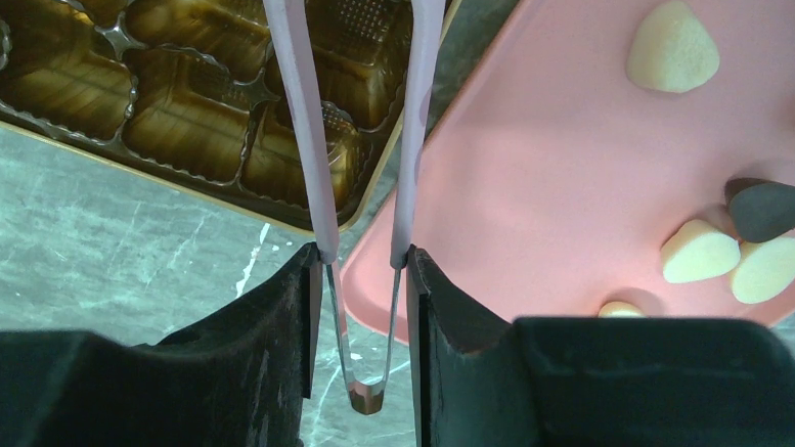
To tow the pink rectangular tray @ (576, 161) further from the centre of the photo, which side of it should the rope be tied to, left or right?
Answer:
right
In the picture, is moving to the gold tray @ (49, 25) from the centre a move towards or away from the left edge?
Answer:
towards
